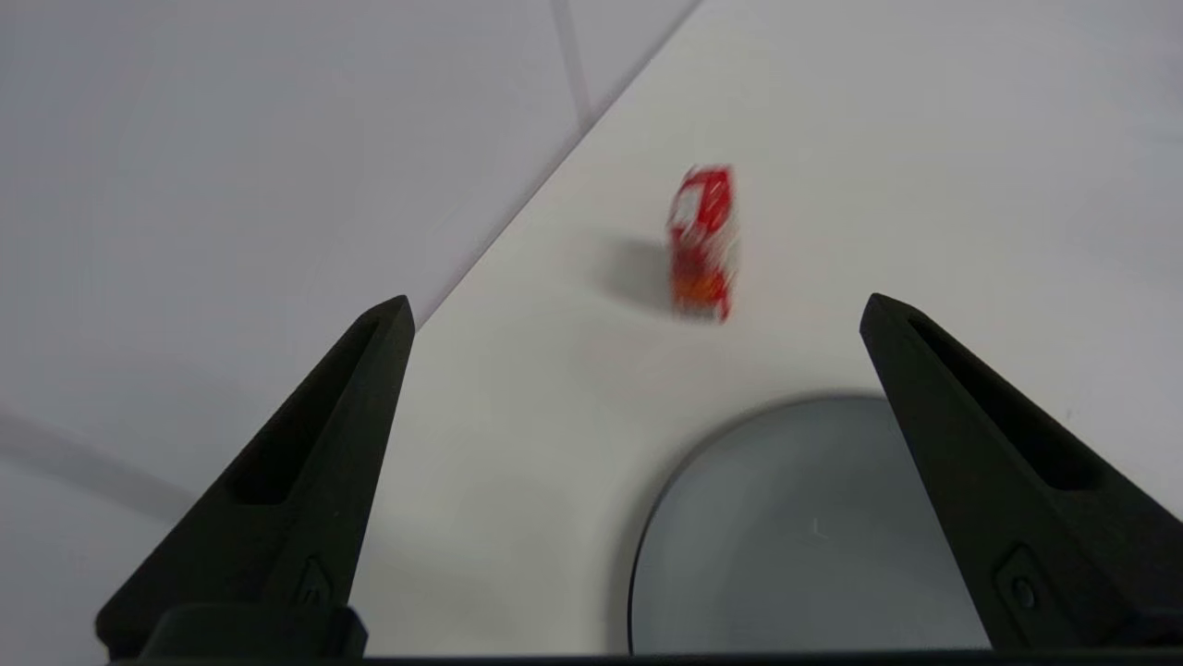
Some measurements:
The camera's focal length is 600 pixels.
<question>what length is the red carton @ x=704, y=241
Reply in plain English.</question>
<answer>The real-world length of the red carton @ x=704, y=241 comes to approximately 9.7 cm.</answer>
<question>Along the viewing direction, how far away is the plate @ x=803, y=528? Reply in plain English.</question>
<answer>From the viewpoint of this photo, the plate @ x=803, y=528 is 30.4 cm away.</answer>
